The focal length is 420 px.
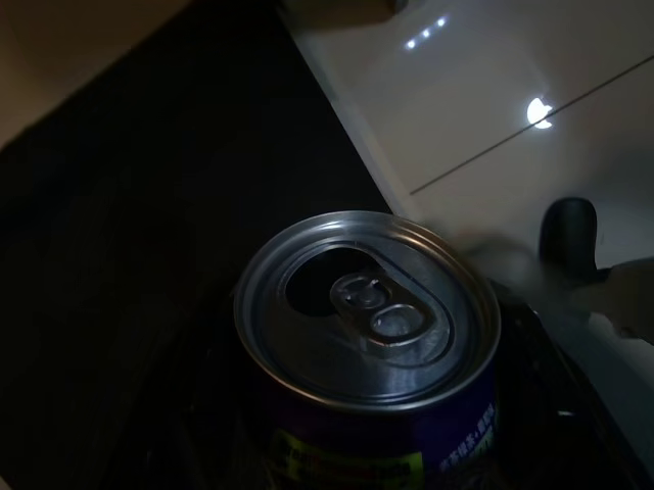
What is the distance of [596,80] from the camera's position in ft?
1.74

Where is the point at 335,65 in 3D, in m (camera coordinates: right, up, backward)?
(0.006, 0.243, -0.561)

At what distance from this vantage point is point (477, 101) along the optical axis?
55.2 centimetres

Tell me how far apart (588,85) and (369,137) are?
11.51 inches

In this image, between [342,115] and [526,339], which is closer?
[526,339]

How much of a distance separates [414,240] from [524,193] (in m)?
0.56

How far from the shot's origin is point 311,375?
6.6cm

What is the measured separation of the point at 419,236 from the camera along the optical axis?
0.09m

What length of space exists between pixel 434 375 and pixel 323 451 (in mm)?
21

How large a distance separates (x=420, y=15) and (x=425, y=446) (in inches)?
23.25

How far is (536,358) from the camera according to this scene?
0.220 feet

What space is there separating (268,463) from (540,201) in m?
0.61

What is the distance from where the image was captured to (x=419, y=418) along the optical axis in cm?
6.2

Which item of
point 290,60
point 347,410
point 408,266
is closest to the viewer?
point 347,410

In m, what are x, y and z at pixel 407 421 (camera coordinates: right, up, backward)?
(0.011, -0.027, -0.062)

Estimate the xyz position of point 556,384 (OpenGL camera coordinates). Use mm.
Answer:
(35, -22, -64)

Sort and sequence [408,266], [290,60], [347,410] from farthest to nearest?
[290,60]
[408,266]
[347,410]

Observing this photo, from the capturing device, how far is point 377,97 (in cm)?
56.2

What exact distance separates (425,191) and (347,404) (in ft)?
1.87

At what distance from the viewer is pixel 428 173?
58.5 centimetres

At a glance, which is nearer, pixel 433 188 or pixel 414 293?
pixel 414 293

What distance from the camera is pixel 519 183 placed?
580 mm

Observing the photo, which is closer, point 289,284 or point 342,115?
point 289,284
